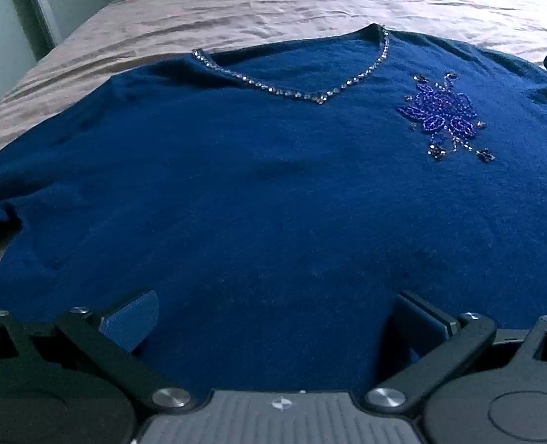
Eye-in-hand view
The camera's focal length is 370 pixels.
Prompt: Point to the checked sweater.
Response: I can't see the checked sweater here.

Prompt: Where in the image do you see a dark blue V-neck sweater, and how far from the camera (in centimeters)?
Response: (x=265, y=191), 20.1 centimeters

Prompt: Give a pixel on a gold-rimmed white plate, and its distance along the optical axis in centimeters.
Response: The camera can't see the gold-rimmed white plate from here.

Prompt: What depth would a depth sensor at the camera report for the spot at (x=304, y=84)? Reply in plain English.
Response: Looks like 27.7 centimeters.

